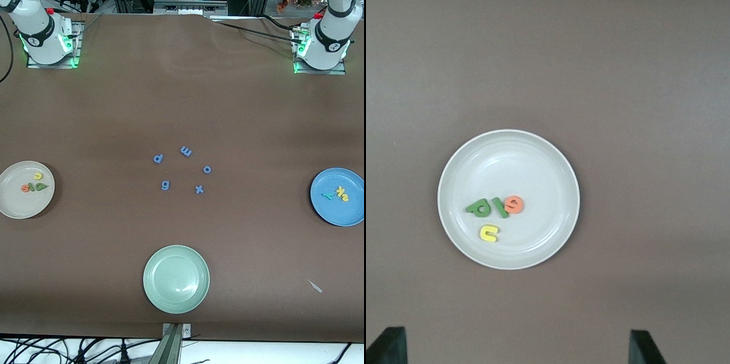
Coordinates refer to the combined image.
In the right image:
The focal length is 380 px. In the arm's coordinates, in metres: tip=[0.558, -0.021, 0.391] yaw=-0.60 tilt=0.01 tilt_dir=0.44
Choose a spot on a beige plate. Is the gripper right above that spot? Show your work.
Beige plate: pixel (524, 166)
Spot straight below the gripper: (534, 214)
Offset right in the image: about -0.012 m
Offset up in the image: about 0.069 m
Image right, in the arm's axes = (cos(yaw), sin(yaw)) = (cos(-0.60), sin(-0.60)) = (0.825, -0.565)
Image up, in the arm's axes = (-sin(yaw), cos(yaw)) = (0.565, 0.825)
Move = offset right * image right + offset up * image up = -0.012 * (0.825, -0.565) + 0.069 * (0.565, 0.825) = (0.029, 0.064) m
Goal = tip + move = (0.558, -0.021) + (0.029, 0.064) = (0.587, 0.043) m
Length of the move = sqrt(0.029^2 + 0.064^2) = 0.070 m
Lined up (within 0.02 m)? 0.070 >= 0.02, so no
